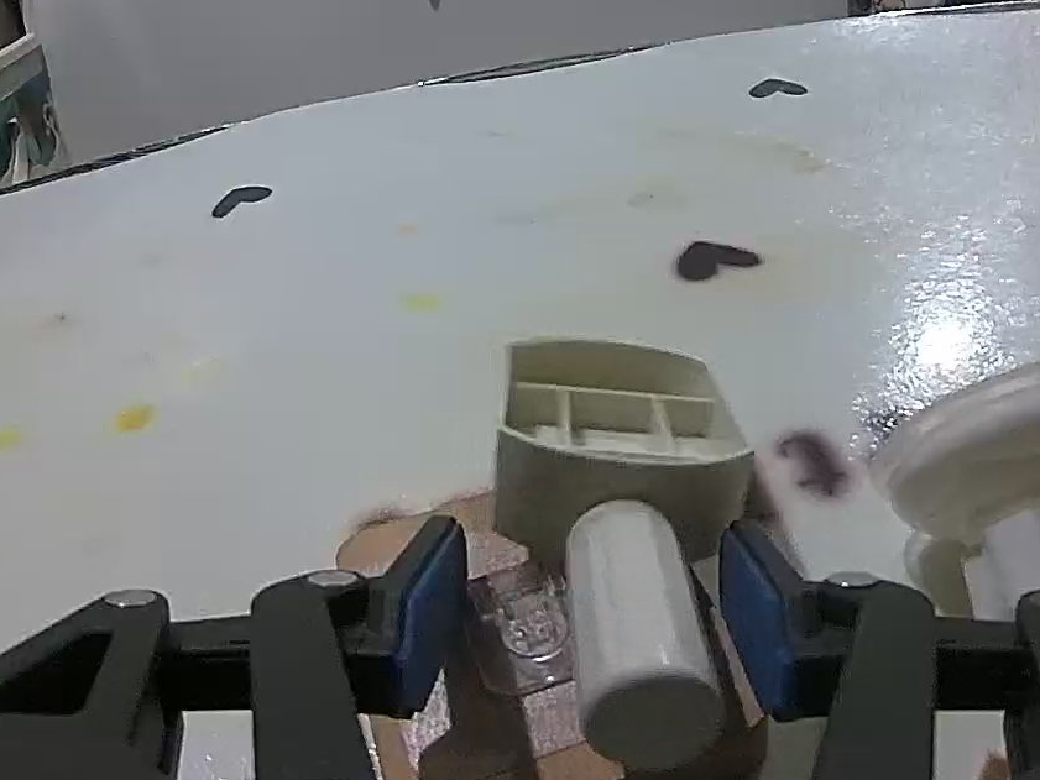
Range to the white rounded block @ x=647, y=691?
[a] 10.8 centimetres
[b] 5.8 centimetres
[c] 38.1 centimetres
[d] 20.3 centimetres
a
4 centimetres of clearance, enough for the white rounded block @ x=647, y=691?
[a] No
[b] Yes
b
